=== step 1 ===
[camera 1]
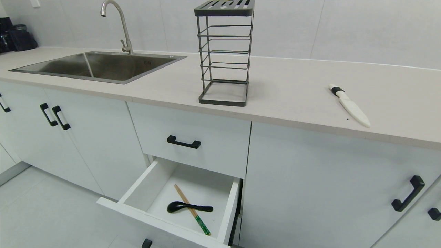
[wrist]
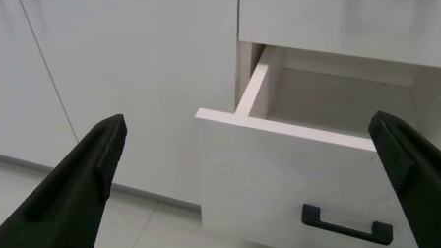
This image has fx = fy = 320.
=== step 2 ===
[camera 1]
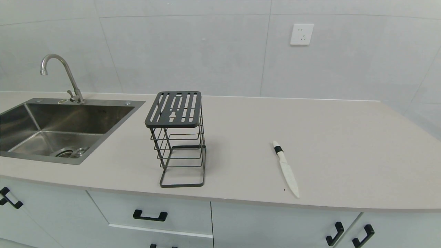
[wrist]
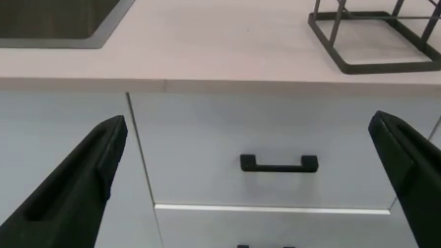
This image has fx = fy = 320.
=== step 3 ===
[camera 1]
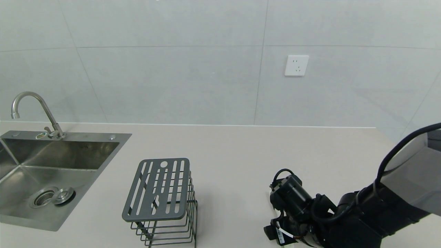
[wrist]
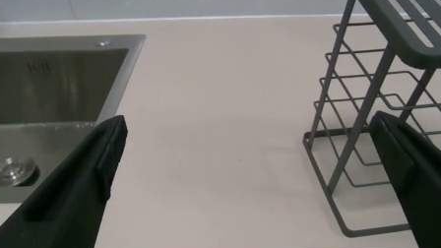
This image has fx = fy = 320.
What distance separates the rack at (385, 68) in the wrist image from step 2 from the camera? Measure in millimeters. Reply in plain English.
Roughly 348 mm.
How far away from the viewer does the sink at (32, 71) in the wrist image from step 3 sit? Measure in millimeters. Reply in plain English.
Approximately 642 mm.
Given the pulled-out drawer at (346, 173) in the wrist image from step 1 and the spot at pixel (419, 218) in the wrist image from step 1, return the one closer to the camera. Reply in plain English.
Pretty sure it's the spot at pixel (419, 218) in the wrist image from step 1.
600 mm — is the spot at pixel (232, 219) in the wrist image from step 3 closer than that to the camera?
yes
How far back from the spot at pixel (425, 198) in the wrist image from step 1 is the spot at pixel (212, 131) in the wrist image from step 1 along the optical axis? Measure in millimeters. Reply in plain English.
The spot at pixel (212, 131) in the wrist image from step 1 sits 241 mm further back.
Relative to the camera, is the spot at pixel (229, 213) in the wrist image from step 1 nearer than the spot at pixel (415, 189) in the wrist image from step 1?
no
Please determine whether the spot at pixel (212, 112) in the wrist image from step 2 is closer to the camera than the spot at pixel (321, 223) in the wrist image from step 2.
yes
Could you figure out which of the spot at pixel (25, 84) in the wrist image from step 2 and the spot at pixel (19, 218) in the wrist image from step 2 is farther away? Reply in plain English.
The spot at pixel (25, 84) in the wrist image from step 2.
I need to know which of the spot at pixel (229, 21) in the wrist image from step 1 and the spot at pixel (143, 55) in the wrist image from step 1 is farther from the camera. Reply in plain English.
I'd go with the spot at pixel (143, 55) in the wrist image from step 1.
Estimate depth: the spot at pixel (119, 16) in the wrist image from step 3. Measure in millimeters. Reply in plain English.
Close to 734 mm.
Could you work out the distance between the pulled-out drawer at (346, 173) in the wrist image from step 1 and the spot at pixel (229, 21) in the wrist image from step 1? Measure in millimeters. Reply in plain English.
Around 272 mm.
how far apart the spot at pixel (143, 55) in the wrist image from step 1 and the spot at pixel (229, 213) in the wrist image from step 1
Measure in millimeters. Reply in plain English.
approx 299 mm
